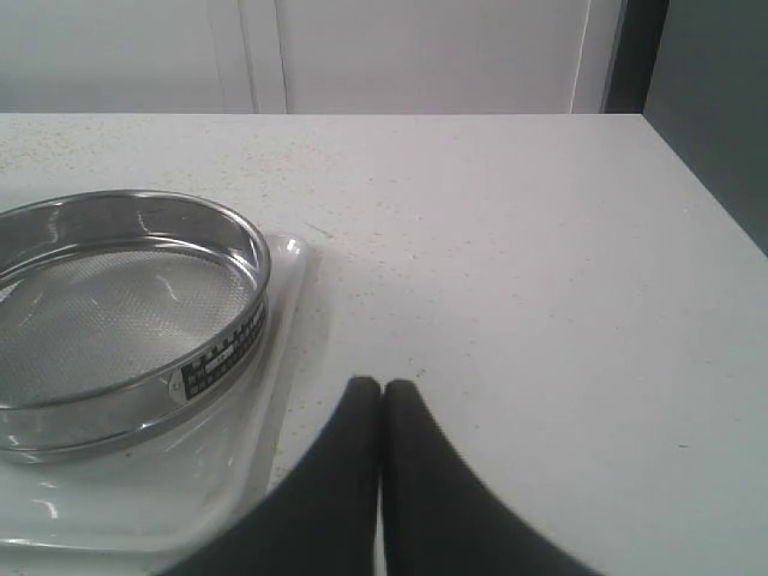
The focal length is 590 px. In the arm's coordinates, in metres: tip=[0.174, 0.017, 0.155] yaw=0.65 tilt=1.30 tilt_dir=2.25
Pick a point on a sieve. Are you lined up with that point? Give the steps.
Sieve: at (135, 297)
Going straight down, the gripper lands: below the picture
Offset right in the picture ≈ -0.189 m
Offset up in the picture ≈ 0.257 m
Picture right, in the arm's axes = (cos(yaw), sin(yaw)) = (cos(0.65), sin(0.65)) = (0.796, 0.605)
Picture up, in the arm's axes = (-sin(yaw), cos(yaw)) = (-0.605, 0.796)
Move = offset right × picture right + offset up × picture up = -0.189 × (0.796, 0.605) + 0.257 × (-0.605, 0.796) = (-0.306, 0.090) m
Target = tip + move = (0.174, 0.017) + (-0.306, 0.090) = (-0.132, 0.107) m
Distance to move = √((-0.306)² + 0.090²) = 0.319 m
Lined up (within 0.02 m)? 0.319 ≥ 0.02, so no
